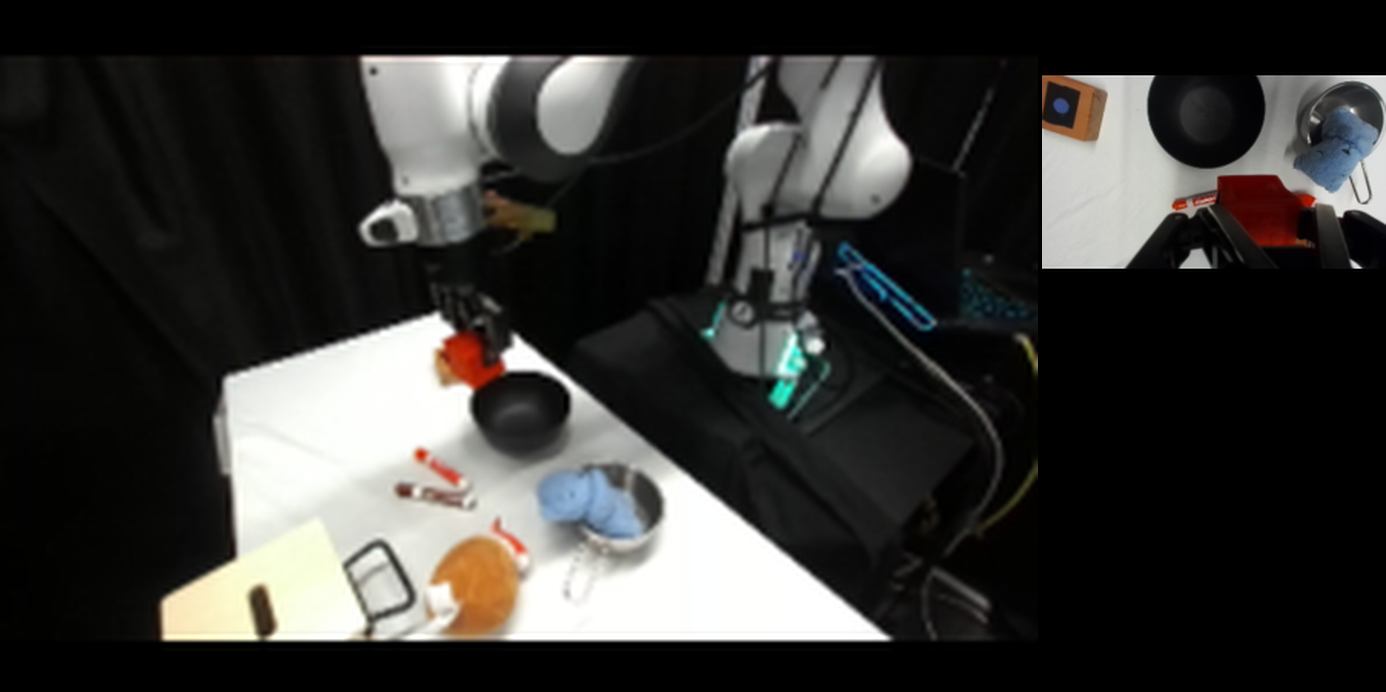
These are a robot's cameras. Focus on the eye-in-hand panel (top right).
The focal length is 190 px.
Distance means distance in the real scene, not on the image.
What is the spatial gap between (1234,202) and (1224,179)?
1.43 inches

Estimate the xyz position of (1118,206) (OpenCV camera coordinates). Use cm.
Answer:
(-18.9, 6.3, 36.3)

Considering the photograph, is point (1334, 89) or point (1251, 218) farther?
point (1334, 89)

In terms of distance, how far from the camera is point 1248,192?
5.48 inches

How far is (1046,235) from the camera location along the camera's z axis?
36.8 cm

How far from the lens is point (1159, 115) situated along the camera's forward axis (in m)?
0.297

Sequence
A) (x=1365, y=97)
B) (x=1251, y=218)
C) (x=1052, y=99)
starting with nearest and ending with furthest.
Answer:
(x=1251, y=218)
(x=1052, y=99)
(x=1365, y=97)

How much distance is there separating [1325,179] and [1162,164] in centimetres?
27.5

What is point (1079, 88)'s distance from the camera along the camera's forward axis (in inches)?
11.25

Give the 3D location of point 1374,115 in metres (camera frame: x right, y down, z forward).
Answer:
(0.272, -0.100, 0.317)

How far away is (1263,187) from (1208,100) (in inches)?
9.41

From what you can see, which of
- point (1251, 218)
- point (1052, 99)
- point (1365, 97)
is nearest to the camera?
point (1251, 218)

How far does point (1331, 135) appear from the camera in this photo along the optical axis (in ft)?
0.928

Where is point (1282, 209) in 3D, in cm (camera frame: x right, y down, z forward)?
(4.5, 2.3, 12.2)

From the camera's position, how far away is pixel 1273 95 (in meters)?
0.336

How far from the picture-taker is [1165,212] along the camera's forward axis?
0.370 meters

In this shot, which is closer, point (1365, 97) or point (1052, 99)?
point (1052, 99)

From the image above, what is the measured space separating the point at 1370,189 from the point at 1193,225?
37.4 cm

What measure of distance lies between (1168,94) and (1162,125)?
5.3cm

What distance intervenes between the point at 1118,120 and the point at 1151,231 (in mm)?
222

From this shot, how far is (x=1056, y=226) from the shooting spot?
0.365 metres

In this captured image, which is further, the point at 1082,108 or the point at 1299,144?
the point at 1299,144

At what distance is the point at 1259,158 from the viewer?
358 millimetres
